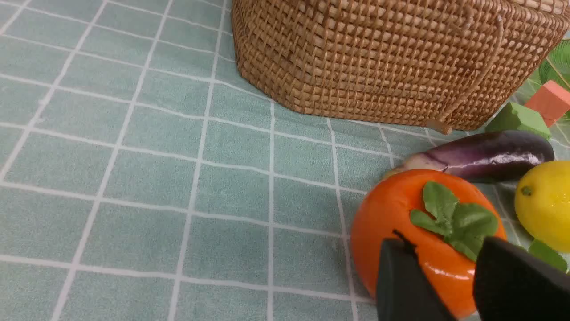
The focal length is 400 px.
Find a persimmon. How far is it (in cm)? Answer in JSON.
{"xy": [396, 196], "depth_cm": 20.7}
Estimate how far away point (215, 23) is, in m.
0.374
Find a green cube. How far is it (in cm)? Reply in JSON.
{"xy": [517, 117], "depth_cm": 36.1}
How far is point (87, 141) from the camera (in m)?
0.237
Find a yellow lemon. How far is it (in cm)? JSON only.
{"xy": [543, 188], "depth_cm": 28.1}
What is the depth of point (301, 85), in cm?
31.0
